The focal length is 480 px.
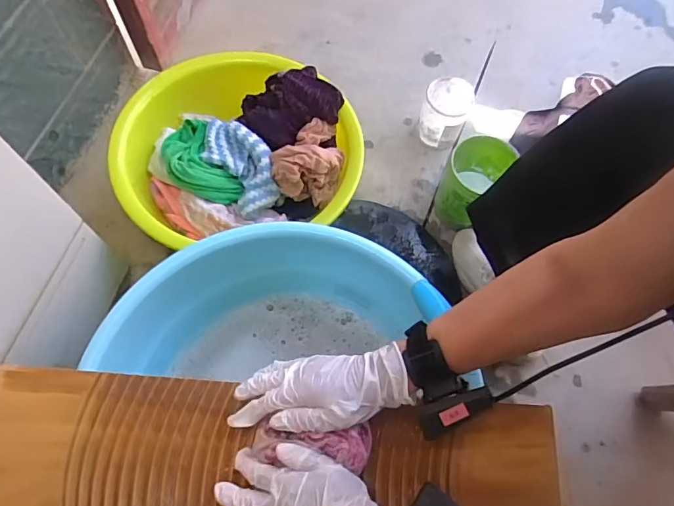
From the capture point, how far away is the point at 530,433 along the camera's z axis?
1.604ft

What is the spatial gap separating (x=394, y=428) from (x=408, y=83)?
26.86 inches

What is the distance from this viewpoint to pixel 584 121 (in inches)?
19.07

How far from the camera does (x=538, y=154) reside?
0.546 metres

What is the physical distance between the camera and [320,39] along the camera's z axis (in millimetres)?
970

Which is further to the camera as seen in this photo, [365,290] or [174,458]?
[365,290]

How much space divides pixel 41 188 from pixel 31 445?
0.857ft

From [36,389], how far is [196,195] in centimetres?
31.4

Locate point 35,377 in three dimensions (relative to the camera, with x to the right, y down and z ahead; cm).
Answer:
(-30.6, 12.6, 49.3)

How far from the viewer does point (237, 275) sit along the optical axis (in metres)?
0.616

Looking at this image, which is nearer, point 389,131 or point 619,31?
point 389,131

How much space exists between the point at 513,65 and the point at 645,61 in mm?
298

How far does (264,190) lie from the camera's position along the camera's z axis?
0.701 metres

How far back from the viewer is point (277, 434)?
44.3 cm

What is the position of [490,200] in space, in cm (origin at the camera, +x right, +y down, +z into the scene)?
(20.6, -7.1, 63.7)

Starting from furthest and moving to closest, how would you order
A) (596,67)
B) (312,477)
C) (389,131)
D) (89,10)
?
(596,67), (389,131), (89,10), (312,477)

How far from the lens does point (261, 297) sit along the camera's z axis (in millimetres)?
685

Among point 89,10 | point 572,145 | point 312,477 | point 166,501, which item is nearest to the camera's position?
point 312,477

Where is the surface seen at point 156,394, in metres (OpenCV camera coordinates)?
(-0.183, 0.144, 0.492)

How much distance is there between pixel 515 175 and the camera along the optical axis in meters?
0.585

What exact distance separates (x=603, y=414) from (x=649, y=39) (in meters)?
0.844

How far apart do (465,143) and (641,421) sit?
0.494 metres
